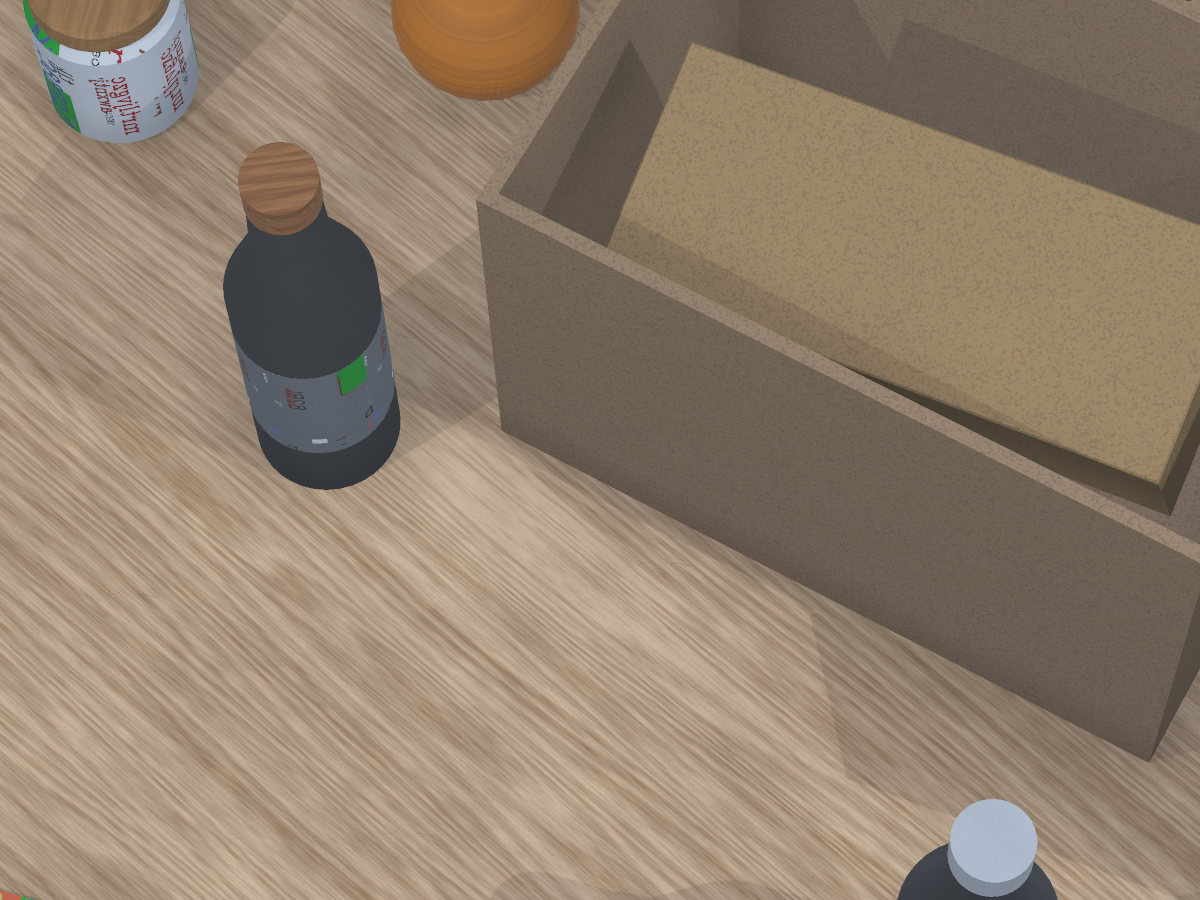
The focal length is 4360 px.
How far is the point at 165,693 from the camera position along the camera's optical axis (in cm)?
177.1

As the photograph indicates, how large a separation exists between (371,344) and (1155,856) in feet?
1.22

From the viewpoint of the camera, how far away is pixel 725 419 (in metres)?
1.67

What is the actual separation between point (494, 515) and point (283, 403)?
0.390ft

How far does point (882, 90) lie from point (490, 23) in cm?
16.6

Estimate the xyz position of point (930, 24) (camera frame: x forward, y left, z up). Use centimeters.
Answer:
(174.3, -13.2, 17.0)

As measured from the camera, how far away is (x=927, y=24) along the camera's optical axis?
1745 mm

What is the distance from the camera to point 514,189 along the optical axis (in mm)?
1627

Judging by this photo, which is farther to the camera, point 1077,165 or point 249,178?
point 1077,165

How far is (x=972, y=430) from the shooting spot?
5.384ft

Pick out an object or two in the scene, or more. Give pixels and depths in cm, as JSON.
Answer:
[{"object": "box", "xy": [932, 270], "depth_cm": 161.1}]

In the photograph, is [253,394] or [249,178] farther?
[253,394]

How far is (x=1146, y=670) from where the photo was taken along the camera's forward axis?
5.459ft

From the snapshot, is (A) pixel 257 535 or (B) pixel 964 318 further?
(A) pixel 257 535

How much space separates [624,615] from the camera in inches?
70.04

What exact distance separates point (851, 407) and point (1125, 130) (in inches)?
8.48

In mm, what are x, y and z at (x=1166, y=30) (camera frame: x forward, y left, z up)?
(1648, -214, 159)

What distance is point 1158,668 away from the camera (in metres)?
1.66
